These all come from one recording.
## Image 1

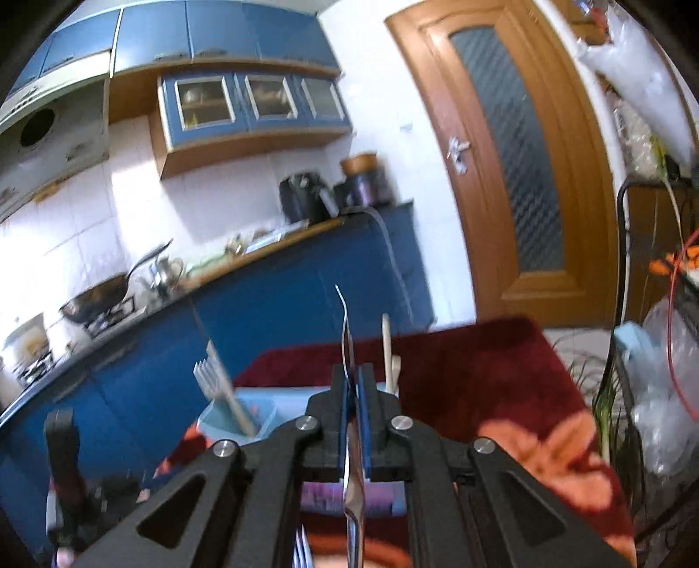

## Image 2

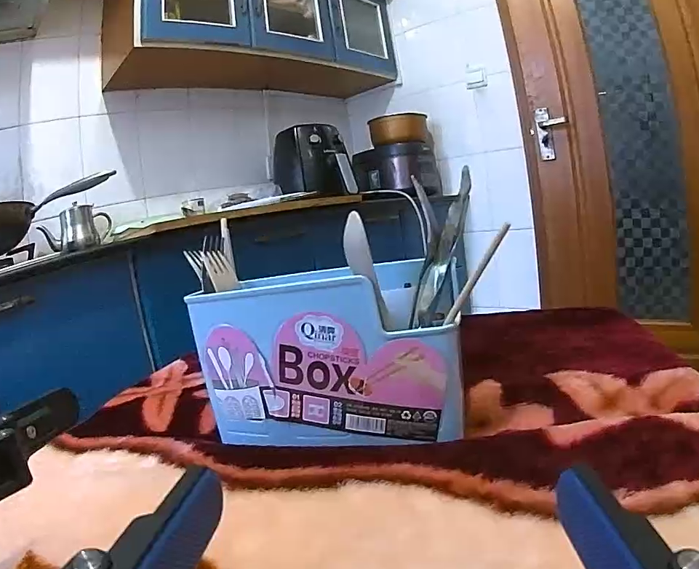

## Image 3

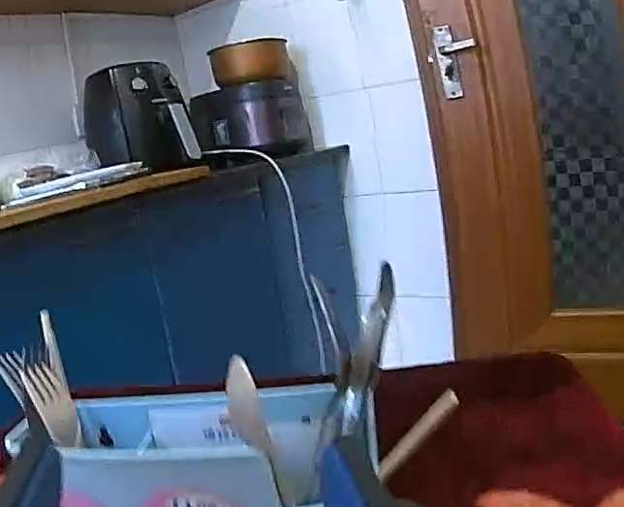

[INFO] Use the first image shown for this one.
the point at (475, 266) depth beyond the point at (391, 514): 43 inches
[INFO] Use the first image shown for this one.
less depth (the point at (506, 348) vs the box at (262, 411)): the box at (262, 411)
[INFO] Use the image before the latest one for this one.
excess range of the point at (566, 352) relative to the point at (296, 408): 3 inches
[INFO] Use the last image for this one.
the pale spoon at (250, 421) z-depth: 10 inches
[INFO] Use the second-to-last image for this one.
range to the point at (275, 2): 50 inches
